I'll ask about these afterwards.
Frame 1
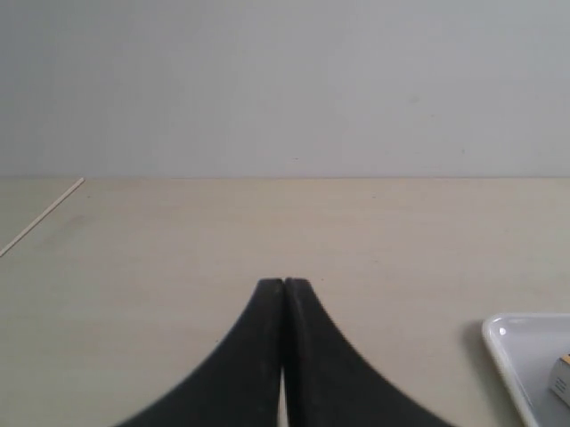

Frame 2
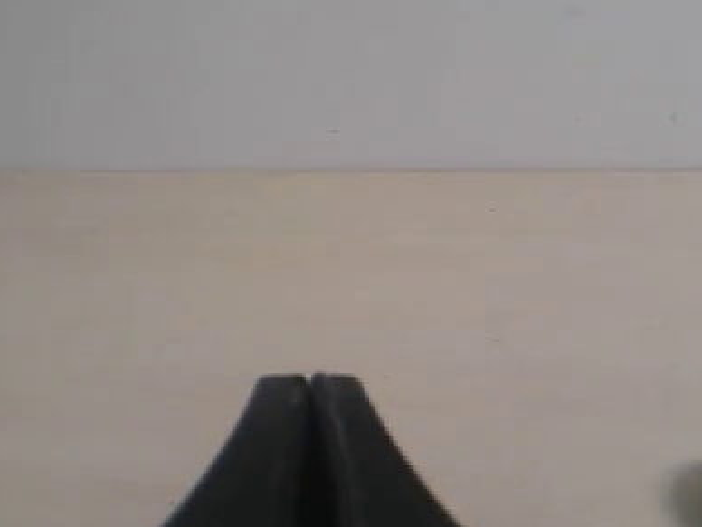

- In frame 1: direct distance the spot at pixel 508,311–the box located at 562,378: 9.1cm
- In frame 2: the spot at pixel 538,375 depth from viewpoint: 46.8cm
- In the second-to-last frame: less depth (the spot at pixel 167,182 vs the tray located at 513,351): The tray located at 513,351
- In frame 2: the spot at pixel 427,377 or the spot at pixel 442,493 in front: The spot at pixel 442,493
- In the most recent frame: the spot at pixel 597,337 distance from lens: 49.7cm
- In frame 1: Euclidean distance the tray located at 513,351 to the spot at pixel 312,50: 41.9cm
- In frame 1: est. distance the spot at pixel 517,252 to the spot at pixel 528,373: 17.6cm
